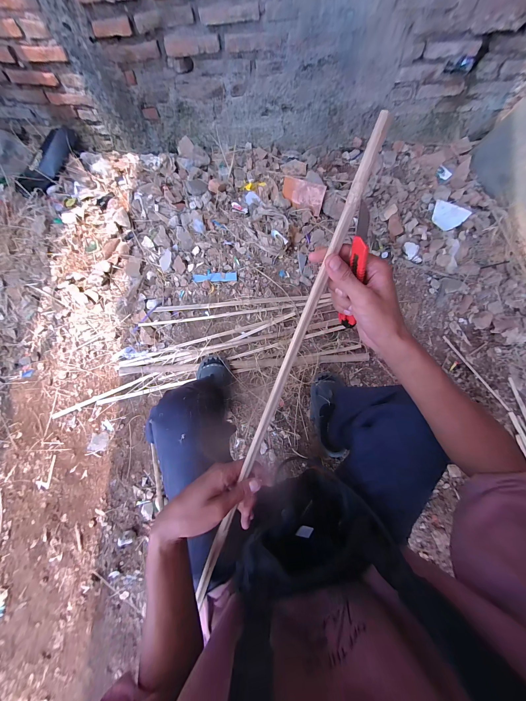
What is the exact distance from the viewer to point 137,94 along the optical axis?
1046 millimetres

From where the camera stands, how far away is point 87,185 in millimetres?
1189

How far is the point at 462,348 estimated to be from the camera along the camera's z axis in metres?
0.990

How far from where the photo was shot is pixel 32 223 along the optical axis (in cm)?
109.7

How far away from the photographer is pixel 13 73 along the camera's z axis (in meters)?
1.004

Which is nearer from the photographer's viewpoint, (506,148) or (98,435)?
(98,435)

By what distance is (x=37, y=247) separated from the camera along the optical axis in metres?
1.079

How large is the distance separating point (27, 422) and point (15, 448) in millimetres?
94

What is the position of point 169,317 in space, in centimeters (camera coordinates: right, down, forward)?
(-39.3, -13.9, 101.2)

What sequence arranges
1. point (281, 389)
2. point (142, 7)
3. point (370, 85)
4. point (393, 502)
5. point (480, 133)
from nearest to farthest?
point (281, 389)
point (393, 502)
point (142, 7)
point (370, 85)
point (480, 133)

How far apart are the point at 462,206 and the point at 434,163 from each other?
0.290m

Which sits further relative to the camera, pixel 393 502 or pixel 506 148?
pixel 506 148

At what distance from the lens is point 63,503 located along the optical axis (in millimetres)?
845

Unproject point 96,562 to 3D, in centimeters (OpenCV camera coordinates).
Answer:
(-53.8, 68.3, 77.9)

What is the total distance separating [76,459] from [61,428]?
0.445 feet

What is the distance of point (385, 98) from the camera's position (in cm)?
109.0

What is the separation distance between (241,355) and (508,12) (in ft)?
5.227

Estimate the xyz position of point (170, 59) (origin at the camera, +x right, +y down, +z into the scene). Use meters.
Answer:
(-0.375, -1.177, 0.976)

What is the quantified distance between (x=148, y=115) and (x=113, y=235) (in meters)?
0.573

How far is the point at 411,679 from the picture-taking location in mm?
216

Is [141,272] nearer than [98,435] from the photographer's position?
No

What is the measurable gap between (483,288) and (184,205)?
1354mm

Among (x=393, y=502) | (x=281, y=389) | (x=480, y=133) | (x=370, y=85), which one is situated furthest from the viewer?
(x=480, y=133)
